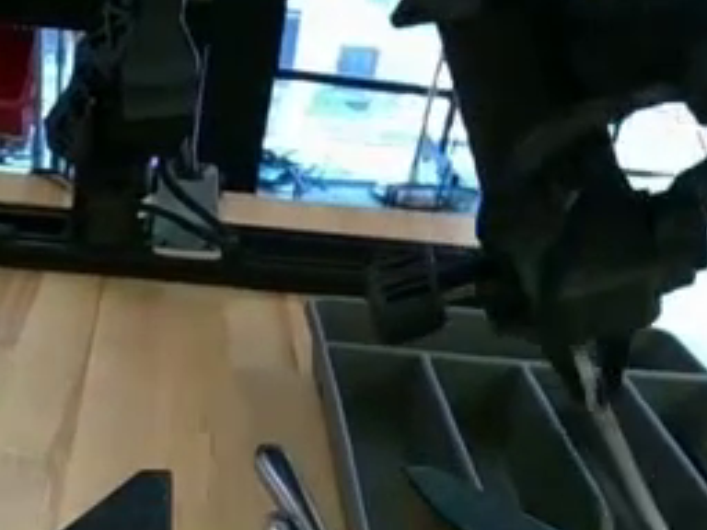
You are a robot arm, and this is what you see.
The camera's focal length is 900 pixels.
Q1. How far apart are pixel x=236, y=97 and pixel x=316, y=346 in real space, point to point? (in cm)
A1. The distance is about 50.7 centimeters.

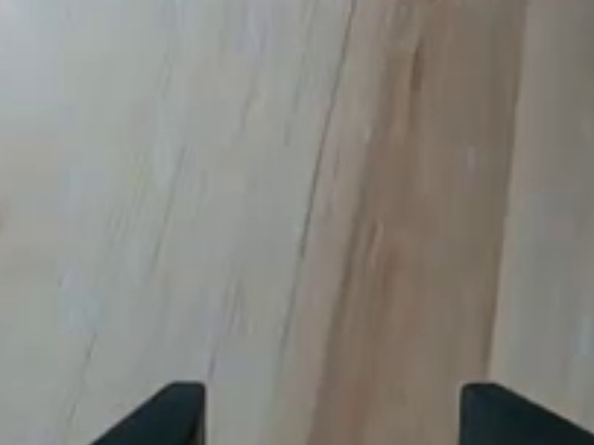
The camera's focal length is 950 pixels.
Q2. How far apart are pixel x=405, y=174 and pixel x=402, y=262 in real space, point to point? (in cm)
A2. The distance is about 2.0 centimeters.

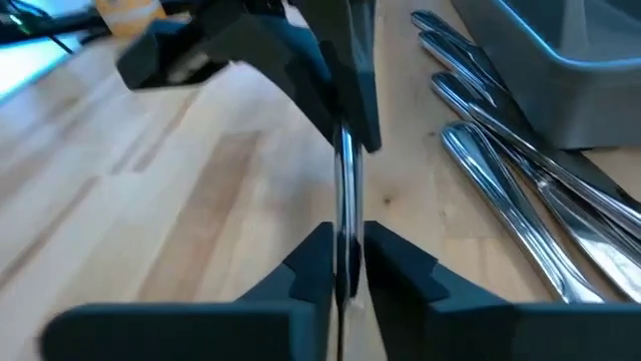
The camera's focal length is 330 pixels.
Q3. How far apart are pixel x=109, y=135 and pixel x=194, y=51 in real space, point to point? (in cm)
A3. The distance is about 14.8 centimeters.

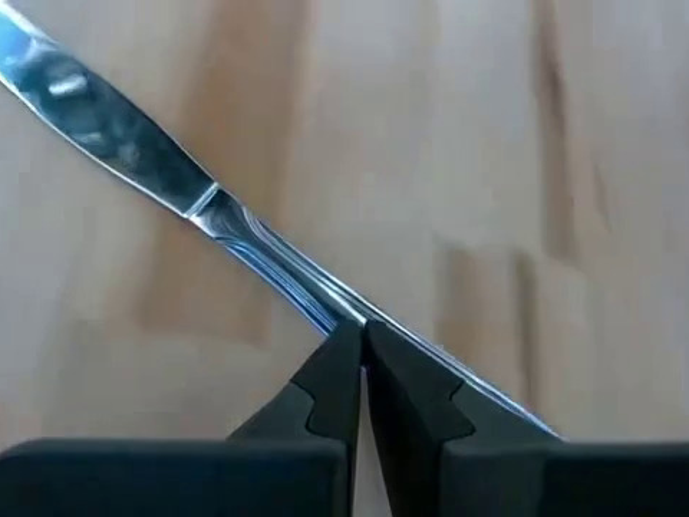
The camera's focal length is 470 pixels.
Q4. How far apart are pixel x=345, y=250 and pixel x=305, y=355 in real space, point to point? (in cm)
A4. The distance is about 2.8 centimeters.

